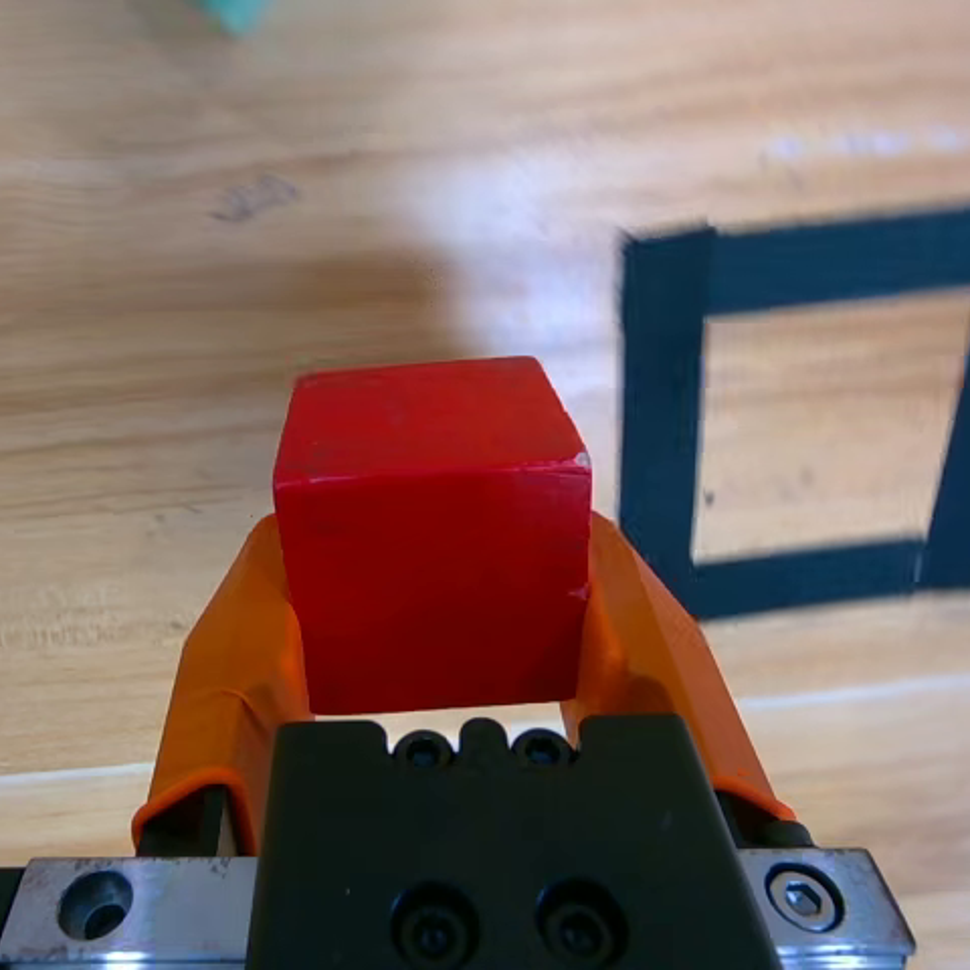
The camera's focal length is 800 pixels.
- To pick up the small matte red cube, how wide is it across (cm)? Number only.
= 3.9
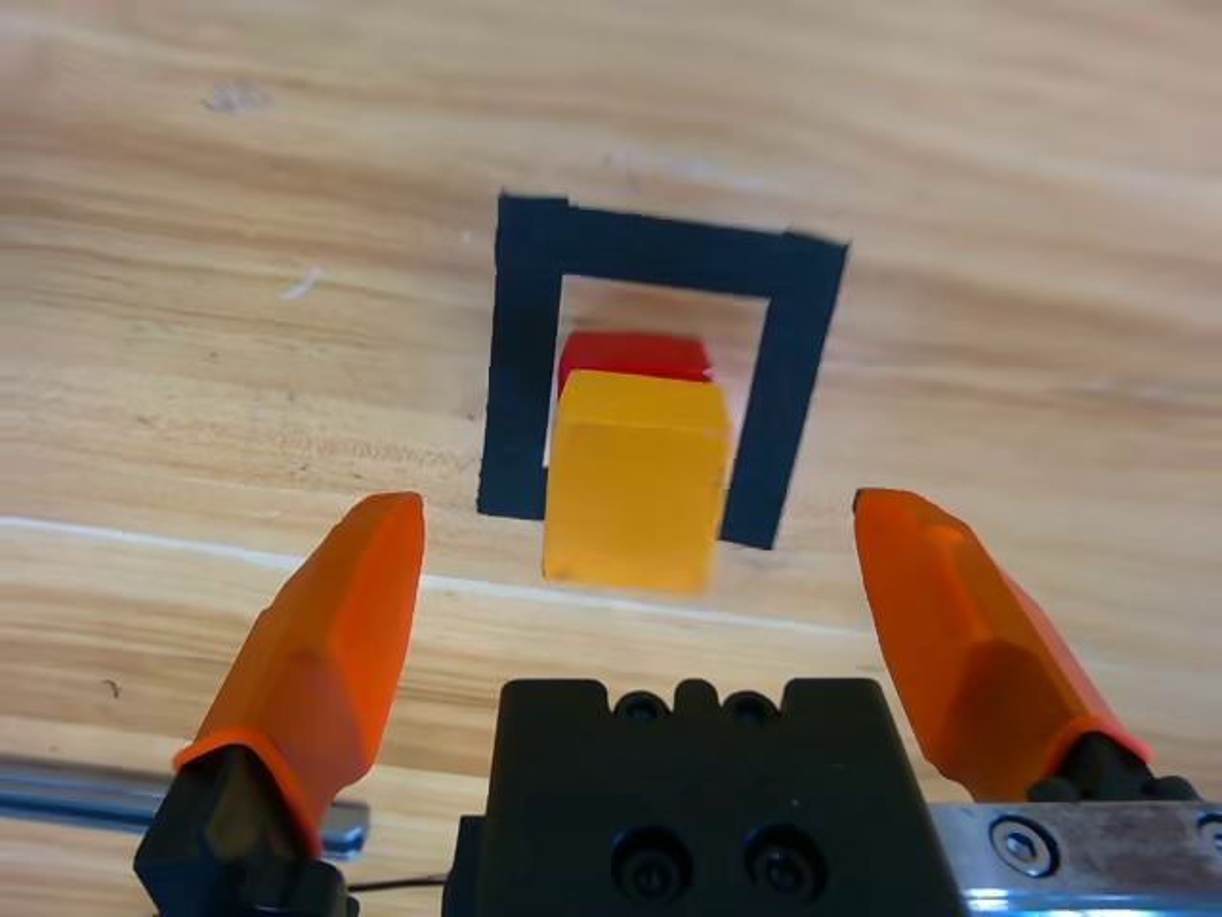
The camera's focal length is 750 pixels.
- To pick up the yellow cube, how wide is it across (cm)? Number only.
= 3.8
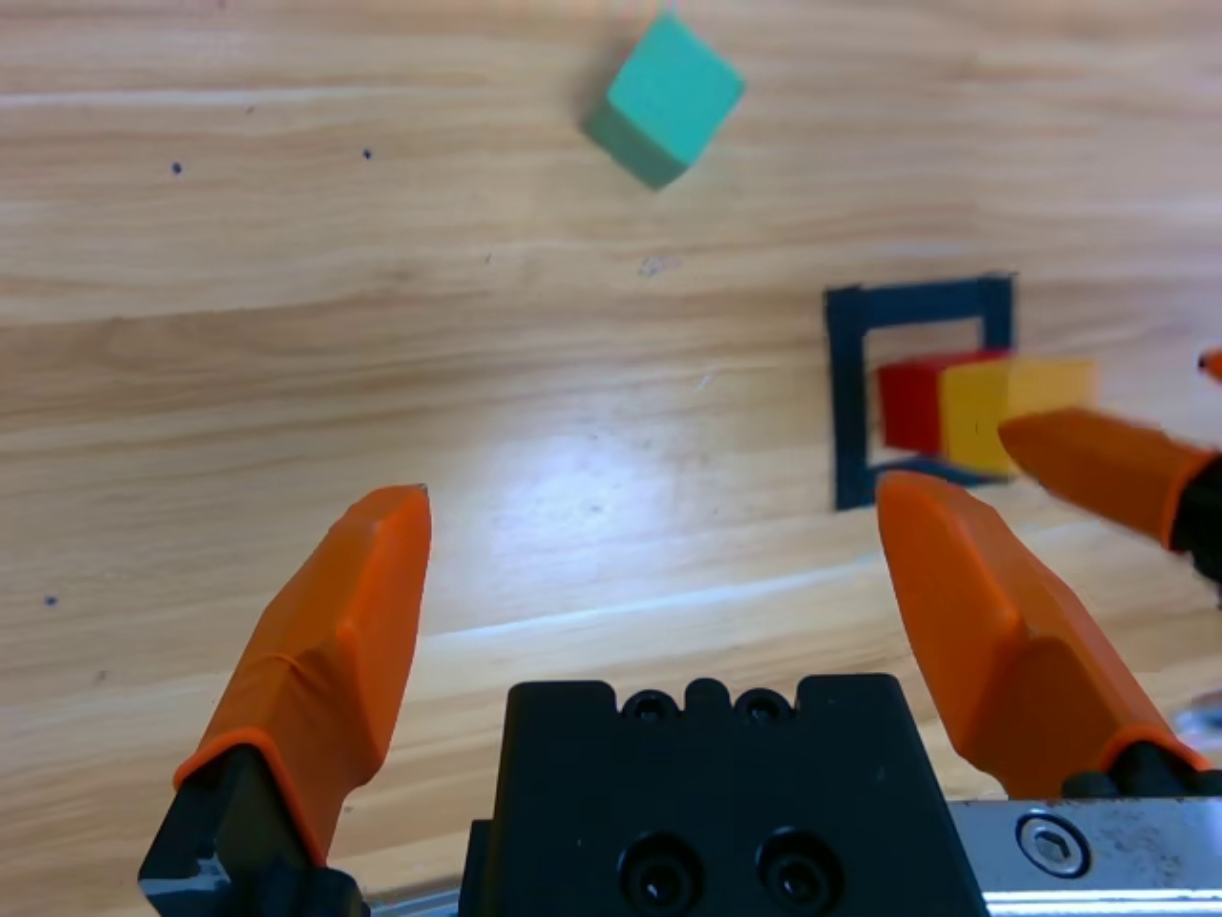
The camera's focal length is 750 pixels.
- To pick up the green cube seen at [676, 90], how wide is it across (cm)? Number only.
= 3.9
